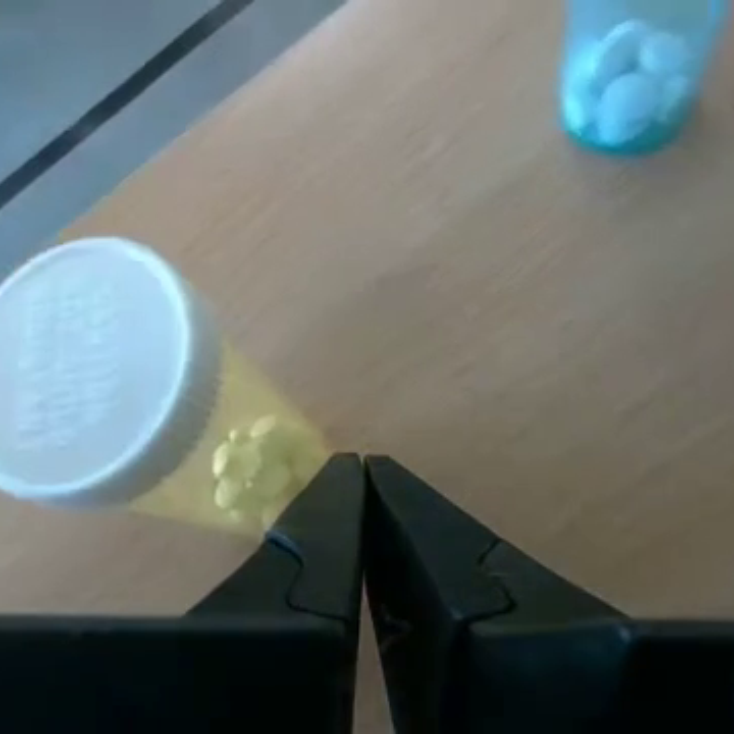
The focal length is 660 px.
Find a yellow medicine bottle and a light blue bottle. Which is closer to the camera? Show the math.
Yellow medicine bottle: pixel (70, 349), depth ≈ 6.7 cm
Light blue bottle: pixel (641, 41), depth ≈ 10.1 cm
Compare the depths: 6.7 < 10.1
Answer: yellow medicine bottle
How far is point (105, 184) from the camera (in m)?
1.560
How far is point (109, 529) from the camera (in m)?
0.127
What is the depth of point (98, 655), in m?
0.034
